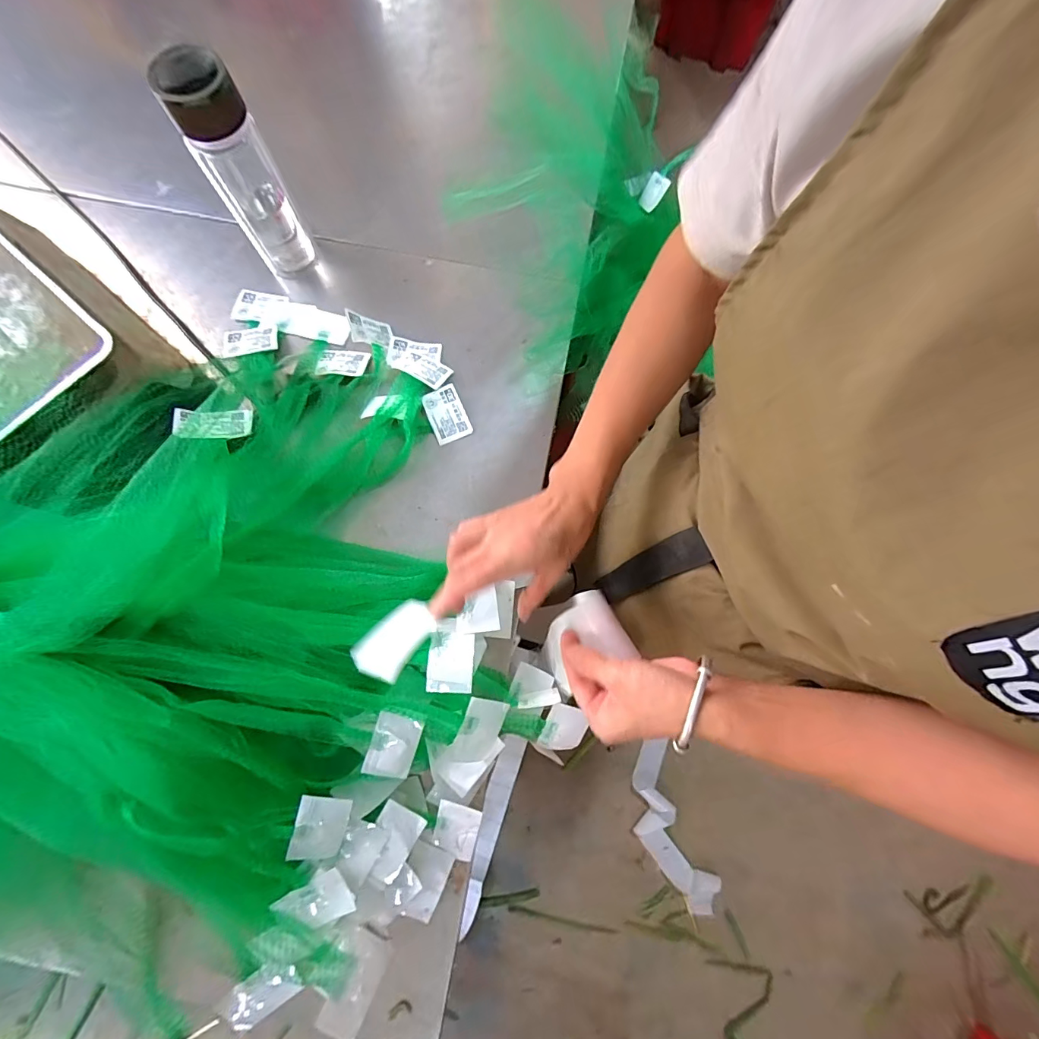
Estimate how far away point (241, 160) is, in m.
0.431
